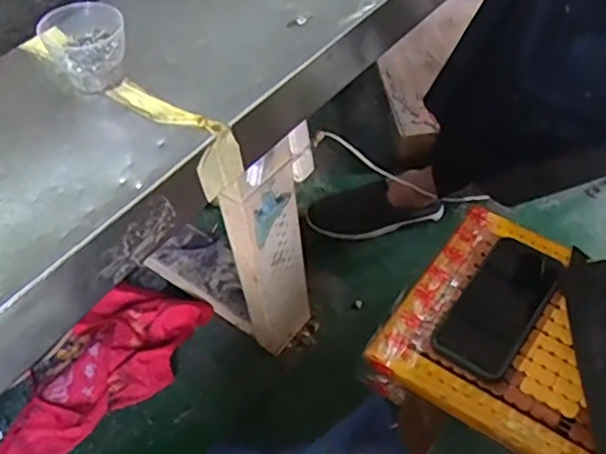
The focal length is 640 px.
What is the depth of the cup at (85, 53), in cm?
52.9
